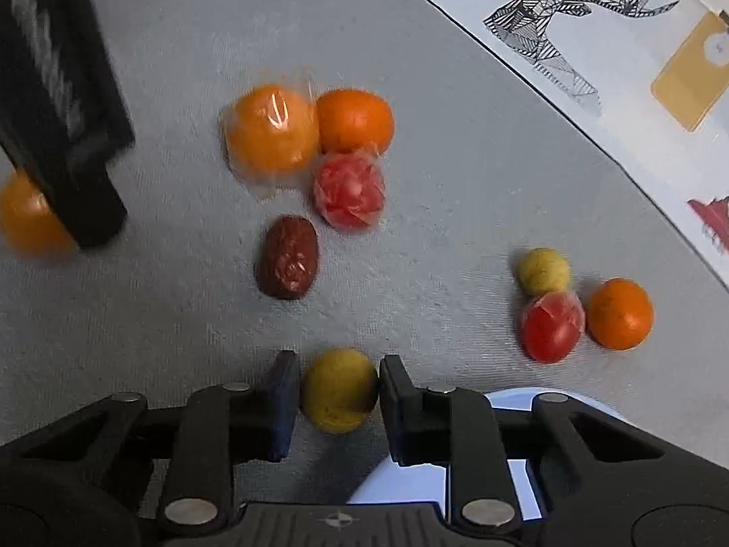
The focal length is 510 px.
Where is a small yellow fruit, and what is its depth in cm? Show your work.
Pixel: (339, 389)
Edges: (309, 369), (370, 410)
Size in pixels = √((370 − 309)² + (410 − 369)²) = 73 px
True size ≈ 2.1 cm
Depth = focal length × true size / size in pixels = 510 × 2.1 / 73 = 14.7 cm
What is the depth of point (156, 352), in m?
0.16
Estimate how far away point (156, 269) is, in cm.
17.6
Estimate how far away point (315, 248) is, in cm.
19.1
